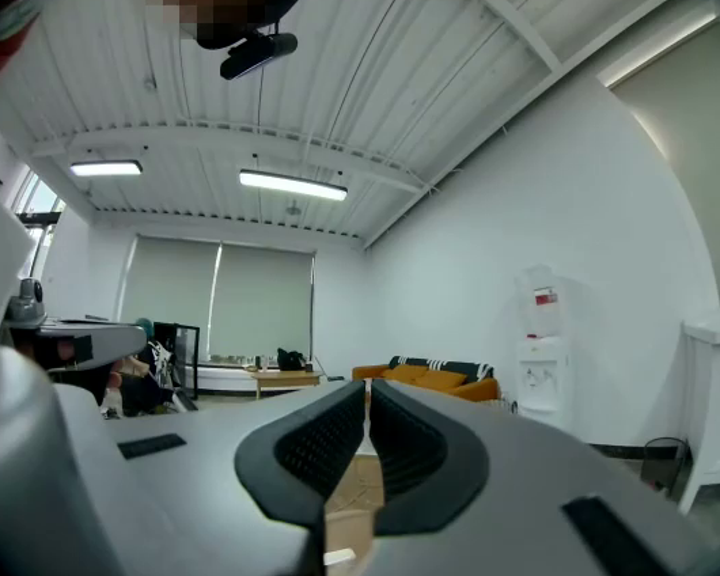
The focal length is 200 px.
(1) Say which is more distant from the camera: the surface at <436, 273> or the surface at <300, 160>.
Solution: The surface at <436, 273>
(2) Say which is more distant from the camera: the surface at <285, 310> or the orange sofa at <434, 378>.
Solution: The surface at <285, 310>
(3) Say which is more distant from the camera: the surface at <443, 338> or the surface at <197, 390>.
Solution: The surface at <197, 390>
(4) I want to know how far the surface at <285, 310> is from the orange sofa at <434, 378>. A rough figure will do.
Solution: 2.6 m
(5) Work out how far the surface at <243, 295> is from the surface at <300, 160>. A rough figure will do.
Solution: 2.4 m
(6) Depth to the surface at <243, 295>, please. A rough figure will do.
Solution: 3.2 m
(7) In this image, is the surface at <268, 332> over 2 m away from the camera? (yes/no)
Solution: Yes
